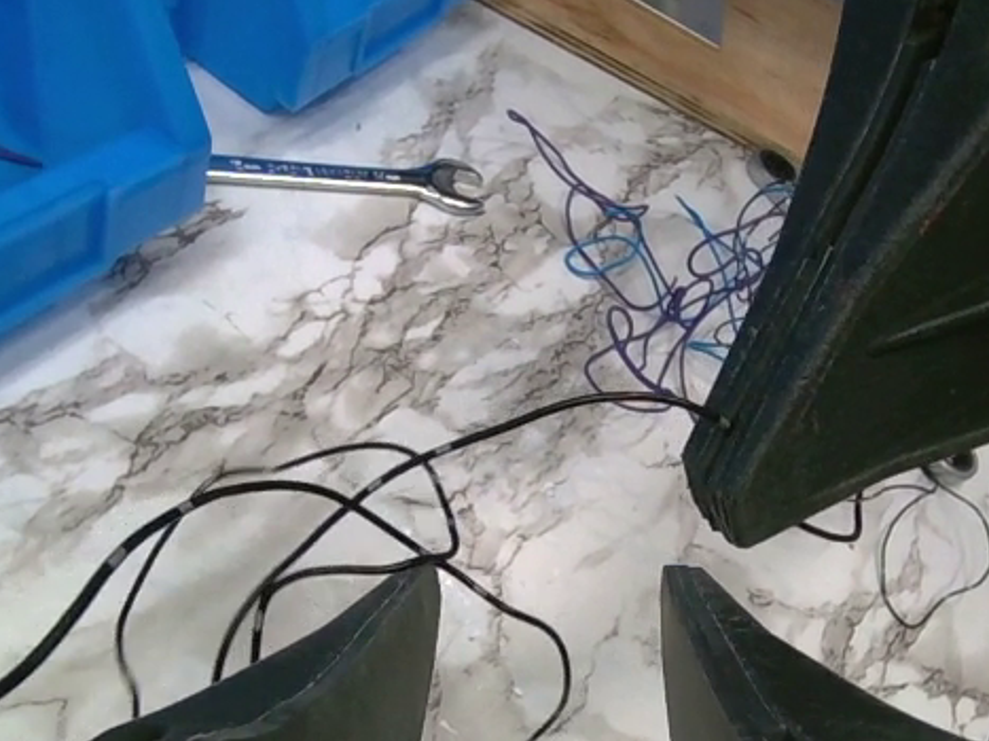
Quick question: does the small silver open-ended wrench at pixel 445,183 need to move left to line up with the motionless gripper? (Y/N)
N
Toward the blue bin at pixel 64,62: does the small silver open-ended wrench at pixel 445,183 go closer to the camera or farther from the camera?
closer
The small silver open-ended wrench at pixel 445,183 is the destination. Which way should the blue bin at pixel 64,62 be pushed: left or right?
right
